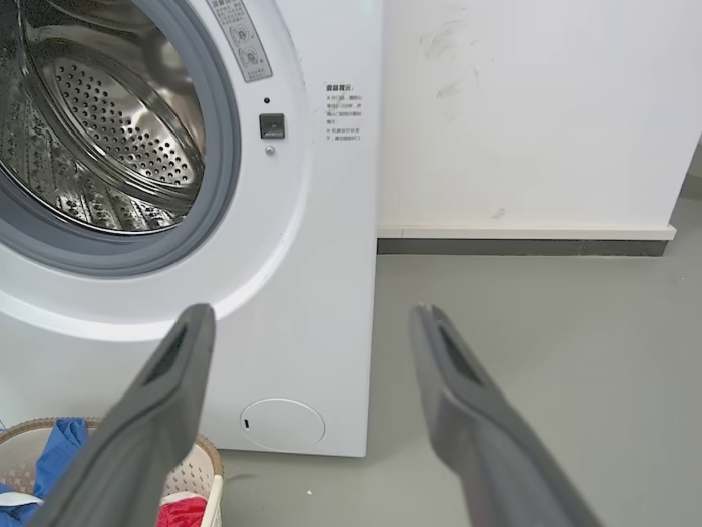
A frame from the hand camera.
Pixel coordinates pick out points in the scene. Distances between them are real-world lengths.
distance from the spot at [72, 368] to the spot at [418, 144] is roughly 77.2 cm
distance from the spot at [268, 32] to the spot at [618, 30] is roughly 79.2 cm
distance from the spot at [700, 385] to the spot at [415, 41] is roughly 76.8 cm
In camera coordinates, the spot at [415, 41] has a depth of 95.3 cm.
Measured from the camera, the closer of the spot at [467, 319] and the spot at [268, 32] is the spot at [268, 32].
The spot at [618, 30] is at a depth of 94.1 cm.
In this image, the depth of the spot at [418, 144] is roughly 105.3 cm.
